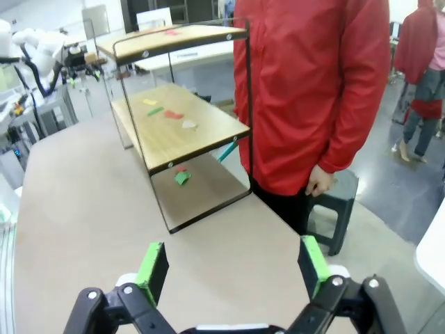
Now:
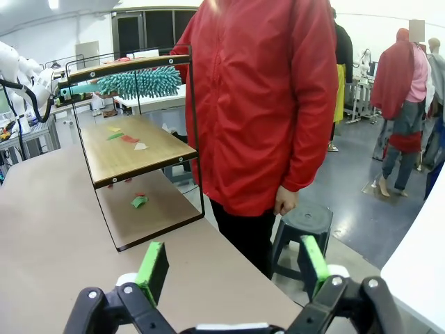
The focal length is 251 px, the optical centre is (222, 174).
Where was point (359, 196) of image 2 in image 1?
[379, 159]
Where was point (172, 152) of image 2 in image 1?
[224, 130]
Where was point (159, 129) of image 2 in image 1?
[201, 101]
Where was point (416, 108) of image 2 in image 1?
[438, 75]
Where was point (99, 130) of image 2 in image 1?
[133, 104]
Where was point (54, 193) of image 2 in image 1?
[87, 172]
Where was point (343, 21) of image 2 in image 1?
out of view
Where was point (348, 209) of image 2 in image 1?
[369, 172]
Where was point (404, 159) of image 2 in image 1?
[425, 125]
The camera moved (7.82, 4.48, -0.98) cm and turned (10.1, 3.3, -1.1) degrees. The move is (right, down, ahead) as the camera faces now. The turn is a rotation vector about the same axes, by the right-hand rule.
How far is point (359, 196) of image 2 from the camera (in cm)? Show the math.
Match in image 1: (379, 159)
Lens distortion: too large to triangulate
Estimated depth ≈ 207.0 cm
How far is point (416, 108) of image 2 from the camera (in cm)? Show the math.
Match in image 1: (438, 75)
Lens distortion: too large to triangulate
Estimated depth ≈ 157.6 cm
